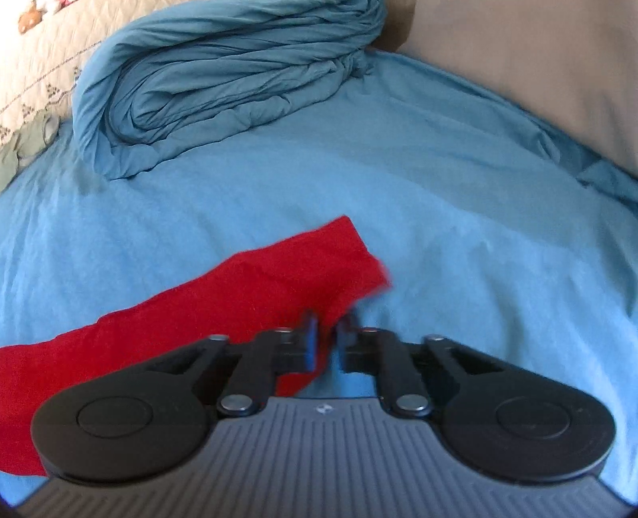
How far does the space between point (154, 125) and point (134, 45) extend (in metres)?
0.111

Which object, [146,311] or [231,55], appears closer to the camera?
[146,311]

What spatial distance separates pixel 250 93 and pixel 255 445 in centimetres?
39.9

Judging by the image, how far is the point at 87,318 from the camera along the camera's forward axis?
17.4 cm

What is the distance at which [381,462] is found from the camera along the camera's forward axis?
0.042 m

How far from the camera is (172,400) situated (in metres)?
0.055

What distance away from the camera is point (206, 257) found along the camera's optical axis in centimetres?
19.3

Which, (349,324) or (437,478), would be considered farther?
(349,324)

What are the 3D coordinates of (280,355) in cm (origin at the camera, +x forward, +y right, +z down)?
(8.8, -1.2, 3.0)

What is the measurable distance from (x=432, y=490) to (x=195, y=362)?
6.5 cm

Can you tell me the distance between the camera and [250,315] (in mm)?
141

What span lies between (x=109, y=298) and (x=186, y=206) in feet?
0.328

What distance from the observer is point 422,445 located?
0.045 metres

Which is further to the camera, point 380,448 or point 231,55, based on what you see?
point 231,55

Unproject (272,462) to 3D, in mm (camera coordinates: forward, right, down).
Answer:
(43, -8, 35)

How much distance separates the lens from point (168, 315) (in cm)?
14.2

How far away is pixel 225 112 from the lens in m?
0.332
